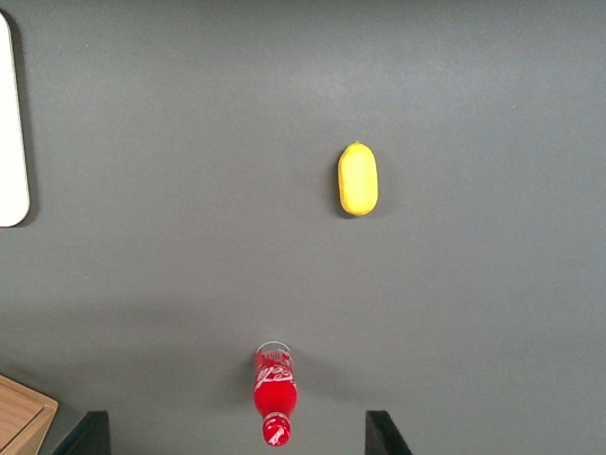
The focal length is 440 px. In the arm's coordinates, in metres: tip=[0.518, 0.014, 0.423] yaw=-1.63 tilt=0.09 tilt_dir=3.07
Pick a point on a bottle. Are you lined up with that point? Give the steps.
Bottle: pixel (275, 389)
Where the gripper would land: (253, 241)
Error right in the image ≈ 0.023 m
Error up in the image ≈ -0.156 m
Image right, in the arm's axes = (cos(yaw), sin(yaw)) = (cos(-1.63), sin(-1.63)) = (-0.059, -0.998)
Image up, in the arm's axes = (-sin(yaw), cos(yaw)) = (0.998, -0.059)
Move = error right × image right + error up × image up = 0.023 × (-0.059, -0.998) + (-0.156) × (0.998, -0.059) = (-0.157, -0.014) m
Goal = tip + move = (0.518, 0.014) + (-0.157, -0.014) = (0.361, 0.000) m
Distance to move = √((-0.157)² + (-0.014)²) = 0.158 m
Lined up (within 0.02 m)? 0.158 ≥ 0.02, so no
